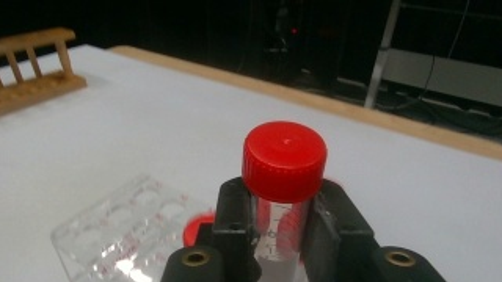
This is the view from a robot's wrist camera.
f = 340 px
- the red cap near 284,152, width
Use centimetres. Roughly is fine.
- 2 cm.
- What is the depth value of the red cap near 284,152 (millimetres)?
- 82 mm.
